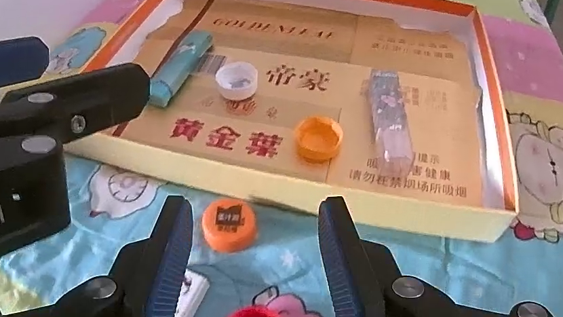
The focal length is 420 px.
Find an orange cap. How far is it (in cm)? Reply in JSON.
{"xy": [230, 229], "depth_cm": 21.9}
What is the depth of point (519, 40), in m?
0.365
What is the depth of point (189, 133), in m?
0.286
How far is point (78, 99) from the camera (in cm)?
10.8
